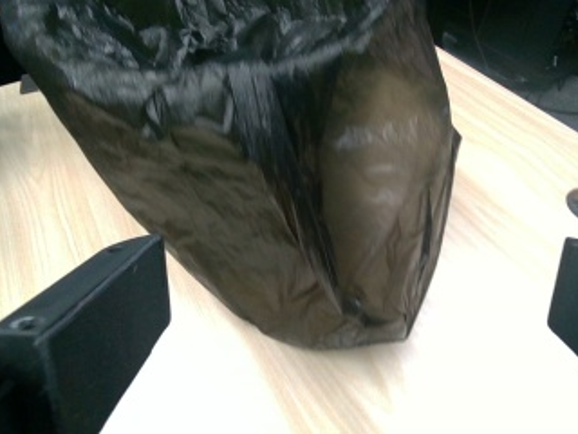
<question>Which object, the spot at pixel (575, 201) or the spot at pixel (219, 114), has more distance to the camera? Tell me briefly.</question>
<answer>Probably the spot at pixel (575, 201).</answer>
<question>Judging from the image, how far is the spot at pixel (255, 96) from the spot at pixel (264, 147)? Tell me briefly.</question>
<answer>Roughly 2.0cm.</answer>
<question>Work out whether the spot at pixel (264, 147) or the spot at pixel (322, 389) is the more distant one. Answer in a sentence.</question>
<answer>The spot at pixel (322, 389) is deeper.</answer>
